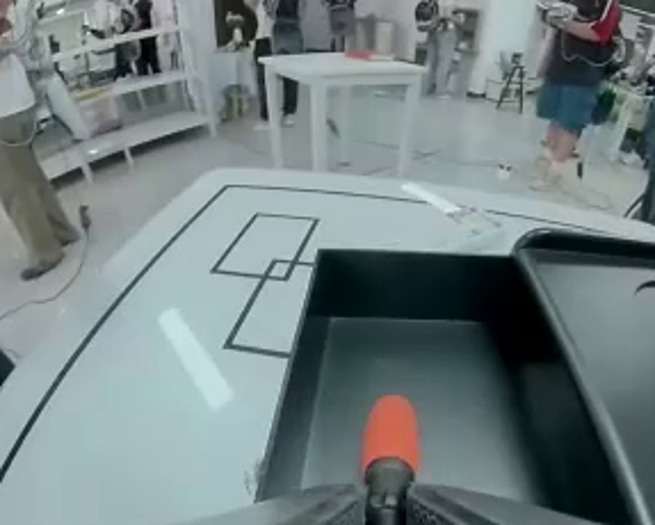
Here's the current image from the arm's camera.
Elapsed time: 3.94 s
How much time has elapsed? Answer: 3.94 seconds
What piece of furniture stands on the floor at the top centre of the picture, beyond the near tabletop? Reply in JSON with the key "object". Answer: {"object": "white table"}
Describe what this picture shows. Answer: A gripper holds an orange-tipped object over an open black box on a white table with black line markings, with people standing around a bright room in the background.
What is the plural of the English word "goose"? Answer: Geese
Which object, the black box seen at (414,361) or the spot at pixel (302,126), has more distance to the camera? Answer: The spot at pixel (302,126).
